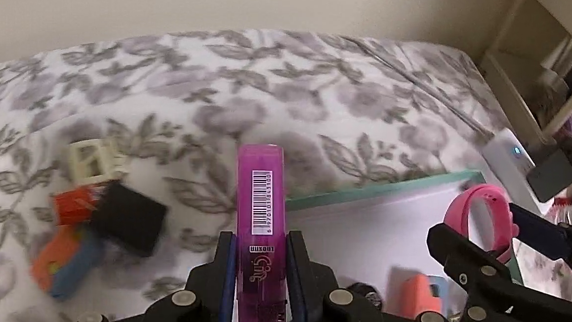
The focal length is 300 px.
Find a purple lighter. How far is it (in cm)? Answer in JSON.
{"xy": [259, 163], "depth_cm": 12.4}
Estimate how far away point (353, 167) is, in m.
0.27
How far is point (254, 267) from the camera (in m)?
0.11
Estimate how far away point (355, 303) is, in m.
0.07
